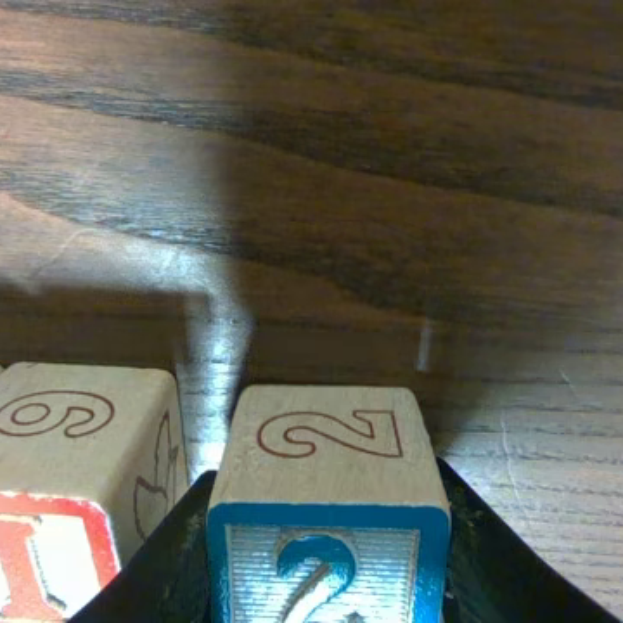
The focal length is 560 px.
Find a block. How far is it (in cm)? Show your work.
Location: (327, 511)
Opposite edges: (210, 504), (447, 504)
Size in the image = 447 - 210 = 237 px
True size ~ 3.0 cm
Depth = focal length * true size / size in the image = 560 * 3.0 / 237 = 7.1 cm
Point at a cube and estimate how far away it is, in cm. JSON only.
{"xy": [35, 494], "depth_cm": 7.0}
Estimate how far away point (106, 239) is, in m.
0.087
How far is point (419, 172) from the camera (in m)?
0.079
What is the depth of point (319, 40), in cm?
7.3
